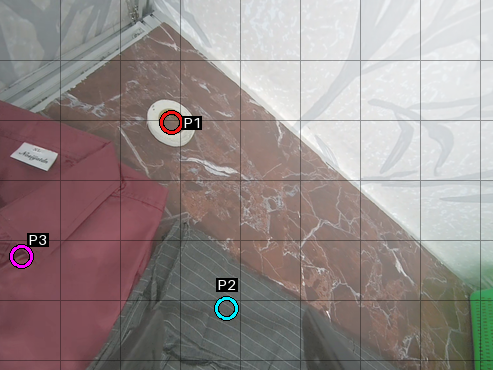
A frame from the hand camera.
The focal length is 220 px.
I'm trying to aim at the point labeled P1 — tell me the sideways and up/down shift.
Move 96 millimetres left and 28 millimetres up.

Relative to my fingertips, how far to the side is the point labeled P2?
Maybe 6 millimetres left.

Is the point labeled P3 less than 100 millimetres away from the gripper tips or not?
no

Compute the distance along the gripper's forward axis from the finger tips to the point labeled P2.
The point labeled P2 is 133 millimetres ahead.

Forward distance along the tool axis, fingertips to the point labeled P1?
308 millimetres ahead.

